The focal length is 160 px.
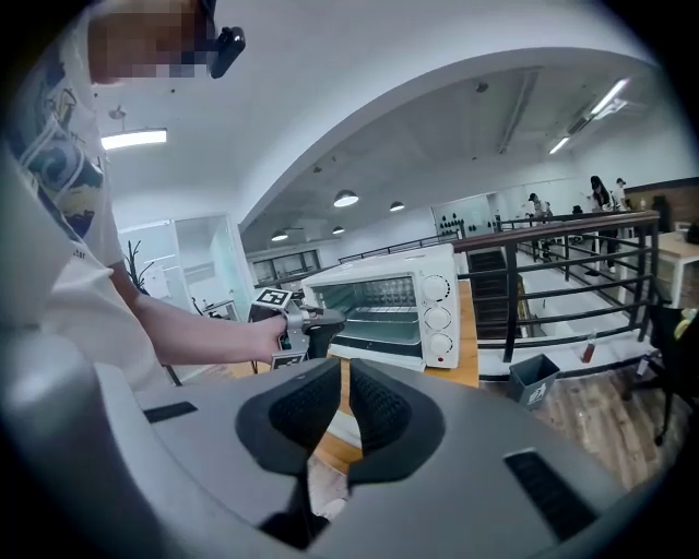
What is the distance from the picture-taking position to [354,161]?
3273 mm

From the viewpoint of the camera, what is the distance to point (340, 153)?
291.6 cm

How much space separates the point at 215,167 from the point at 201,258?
84.14 inches

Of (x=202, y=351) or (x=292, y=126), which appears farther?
(x=292, y=126)

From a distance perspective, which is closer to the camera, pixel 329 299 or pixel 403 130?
pixel 329 299

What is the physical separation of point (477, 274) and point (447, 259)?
925 mm

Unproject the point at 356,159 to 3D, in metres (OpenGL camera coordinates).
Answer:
(0.196, 2.602, -3.255)

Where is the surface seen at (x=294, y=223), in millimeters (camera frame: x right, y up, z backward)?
(-1800, 1758, -5251)

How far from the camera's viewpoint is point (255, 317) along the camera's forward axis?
0.913ft

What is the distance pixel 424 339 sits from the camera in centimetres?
33.3

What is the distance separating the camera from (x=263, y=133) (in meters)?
1.74

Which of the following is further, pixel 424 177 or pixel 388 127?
pixel 424 177

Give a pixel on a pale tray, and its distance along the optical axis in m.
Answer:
[379,326], 0.490 m

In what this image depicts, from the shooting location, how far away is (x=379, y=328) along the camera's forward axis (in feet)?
1.58

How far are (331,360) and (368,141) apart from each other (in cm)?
374.7

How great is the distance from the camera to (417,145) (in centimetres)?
293.2

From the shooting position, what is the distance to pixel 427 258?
0.31 m

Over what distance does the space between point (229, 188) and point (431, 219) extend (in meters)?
6.14
